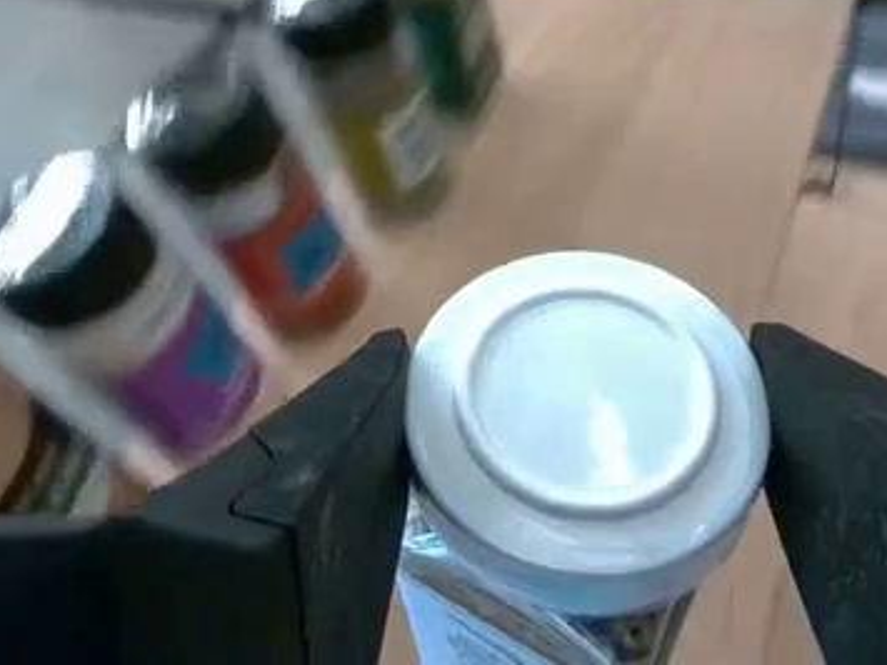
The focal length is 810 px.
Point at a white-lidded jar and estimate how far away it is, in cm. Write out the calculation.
Pixel: (588, 406)
Endpoints: (588, 253), (588, 613)
Size in the image = 613 - 253 = 360 px
Real size: about 4.3 cm
Depth = focal length * real size / size in the image = 810 * 4.3 / 360 = 9.7 cm
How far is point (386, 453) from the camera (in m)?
0.072
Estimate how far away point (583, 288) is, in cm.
10.4
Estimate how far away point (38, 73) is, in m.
2.404
